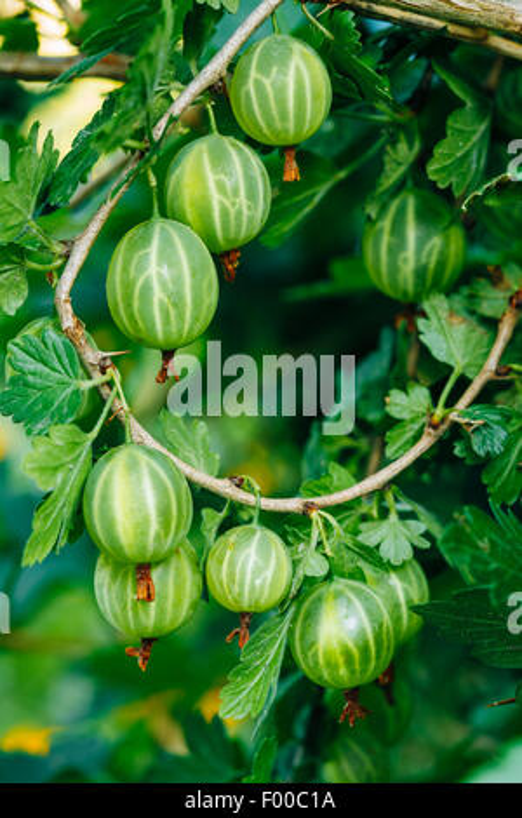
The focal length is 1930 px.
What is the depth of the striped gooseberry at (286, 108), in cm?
33.2
